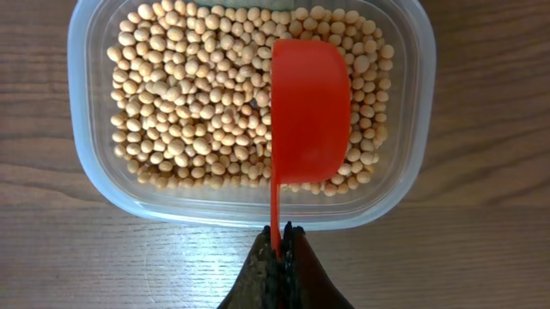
Input: If you measured straight from the surface at 261,184 to the surface at 296,261 with a ruler, what would you get?
A. 16 cm
B. 32 cm
C. 65 cm
D. 8 cm
Output: D
Input: Is the surface at 474,97 nearer to the camera than the surface at 261,184, or the other way round?
A. the surface at 474,97
B. the surface at 261,184
Output: B
Input: The surface at 39,177 vs the surface at 296,261: is the first one nearer the camera?
A. Yes
B. No
Output: B
Input: Can you tell how far the surface at 15,213 is from the camera?
A. 12 cm
B. 21 cm
Output: B
Input: how far away is the surface at 192,235 from the camera in this shot
A. 21 cm
B. 43 cm
C. 86 cm
Output: A
Input: Report the depth value at the surface at 267,220.
A. 28 cm
B. 14 cm
Output: B
Input: Please determine how far apart the surface at 474,97 and the surface at 15,213 are.
A. 90 cm
B. 35 cm
C. 56 cm
D. 145 cm
Output: B
